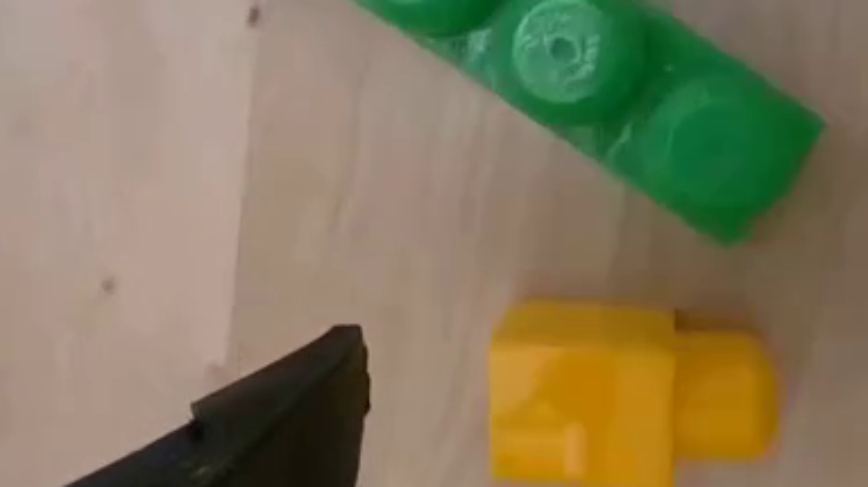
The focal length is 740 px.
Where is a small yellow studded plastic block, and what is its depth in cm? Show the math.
Pixel: (619, 392)
Edges: (490, 388), (775, 410)
Size in pixels = sqrt((775 - 490)**2 + (410 - 388)**2) = 286 px
Real size ~ 5.8 cm
Distance from the camera = focal length * real size / size in pixels = 740 * 5.8 / 286 = 15.0 cm
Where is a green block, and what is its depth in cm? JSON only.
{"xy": [545, 28], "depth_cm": 13.0}
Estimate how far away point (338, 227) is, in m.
0.183
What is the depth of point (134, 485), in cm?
6.4
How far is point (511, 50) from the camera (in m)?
0.132
